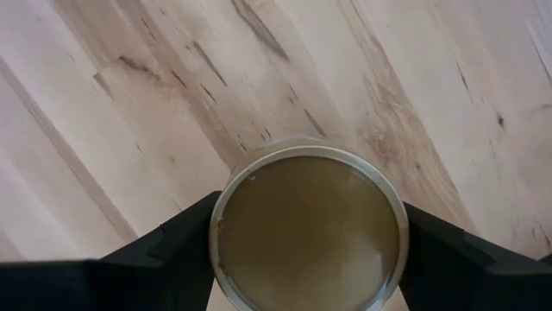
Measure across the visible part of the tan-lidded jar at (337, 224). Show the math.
Physical size ~ 5.9 cm
Edge pixels: (210, 224), (408, 224)
Size in the image = 408 - 210 = 198 px
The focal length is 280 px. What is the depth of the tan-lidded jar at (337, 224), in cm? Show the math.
Depth = focal length * physical size / size in the image = 280 * 5.9 / 198 = 8.3 cm
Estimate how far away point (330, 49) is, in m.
0.19
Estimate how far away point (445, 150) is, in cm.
20.1
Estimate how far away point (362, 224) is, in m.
0.09
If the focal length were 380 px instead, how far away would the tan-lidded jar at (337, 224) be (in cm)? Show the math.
Depth = focal length * physical size / size in the image = 380 * 5.9 / 198 = 11.3 cm
